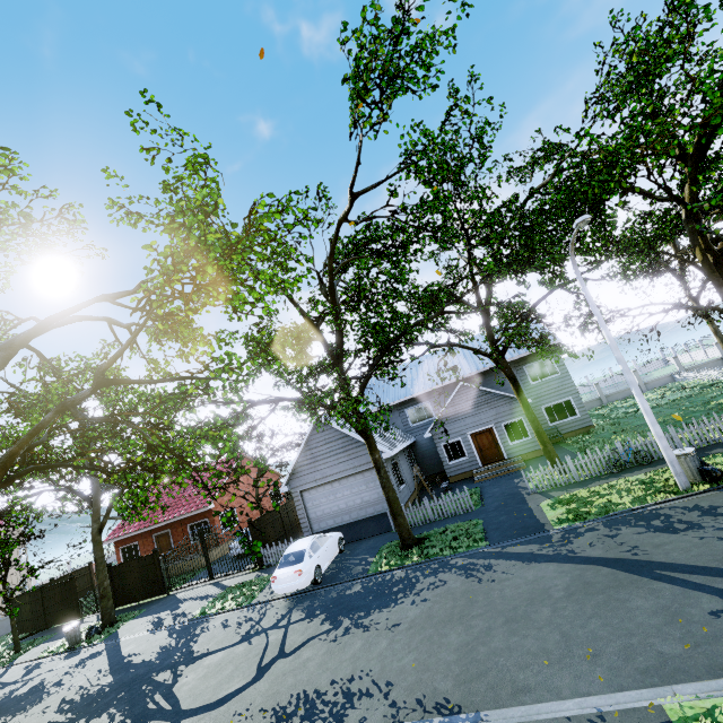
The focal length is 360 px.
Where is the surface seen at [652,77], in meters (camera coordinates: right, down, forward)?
(9.20, -8.98, 11.43)

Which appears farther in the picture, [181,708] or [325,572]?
[325,572]

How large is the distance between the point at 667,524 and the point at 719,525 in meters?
1.09

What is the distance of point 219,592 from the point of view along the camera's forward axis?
17719 millimetres

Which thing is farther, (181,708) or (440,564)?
(440,564)

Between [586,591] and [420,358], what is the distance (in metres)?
24.9

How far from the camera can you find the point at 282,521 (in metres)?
22.3

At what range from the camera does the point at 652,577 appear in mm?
7707

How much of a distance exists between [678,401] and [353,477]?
21.7m

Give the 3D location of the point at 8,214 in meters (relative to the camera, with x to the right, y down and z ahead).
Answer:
(-9.30, -3.88, 9.52)

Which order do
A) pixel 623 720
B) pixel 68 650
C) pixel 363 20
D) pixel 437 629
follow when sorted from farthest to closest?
pixel 68 650
pixel 437 629
pixel 363 20
pixel 623 720

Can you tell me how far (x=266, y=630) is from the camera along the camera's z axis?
11812 mm

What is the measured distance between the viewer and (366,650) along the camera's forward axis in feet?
28.8

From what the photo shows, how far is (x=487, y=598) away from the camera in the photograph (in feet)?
30.0

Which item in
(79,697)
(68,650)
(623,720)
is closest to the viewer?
(623,720)

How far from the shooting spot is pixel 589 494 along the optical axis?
43.7ft

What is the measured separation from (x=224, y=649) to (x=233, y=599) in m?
4.83

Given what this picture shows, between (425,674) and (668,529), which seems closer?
(425,674)

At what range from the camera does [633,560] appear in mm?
8547

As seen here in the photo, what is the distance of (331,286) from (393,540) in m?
11.4

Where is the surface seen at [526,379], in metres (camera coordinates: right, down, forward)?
(11.60, 1.23, 25.33)

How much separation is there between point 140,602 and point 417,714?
22090 millimetres

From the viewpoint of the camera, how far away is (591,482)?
47.7 ft
